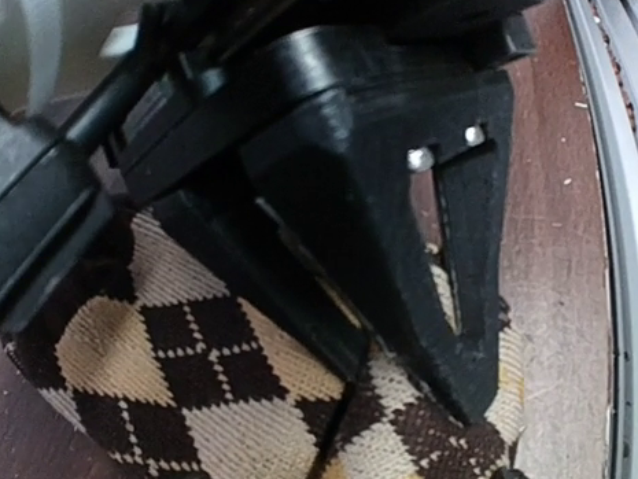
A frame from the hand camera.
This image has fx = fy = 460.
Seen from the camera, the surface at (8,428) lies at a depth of thirteen centimetres.
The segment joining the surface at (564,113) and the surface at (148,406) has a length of twenty-one centimetres.
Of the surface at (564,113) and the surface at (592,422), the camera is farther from the surface at (564,113).
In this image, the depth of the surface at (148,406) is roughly twelve centimetres.
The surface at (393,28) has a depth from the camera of six centimetres.
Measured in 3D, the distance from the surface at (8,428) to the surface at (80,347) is five centimetres.
